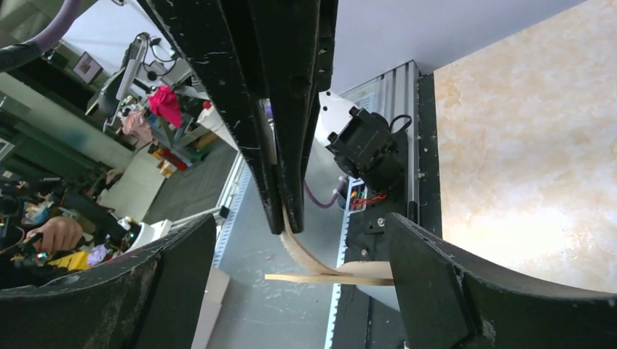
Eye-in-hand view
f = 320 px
[request] Tell me the distance between point (x=89, y=148) and point (x=389, y=38). Give it in centimetres. Leave out the unit.
[reply] 564.0
[request] Tell me the distance between point (x=302, y=272) and point (x=277, y=311). Give it in centimetres. Leave out the unit.
[reply] 7.6
[request] Tell me the distance between point (x=599, y=72) and point (x=19, y=85). Give it in centimetres. Leave out the unit.
[reply] 595.8
[request] Could you estimate how far point (x=277, y=311) is from the camera? Give it in centimetres. Leave out the unit.
[reply] 52.9
[request] Find the depth of point (x=389, y=38). Give it in centimetres. Leave out the unit.
[reply] 66.3
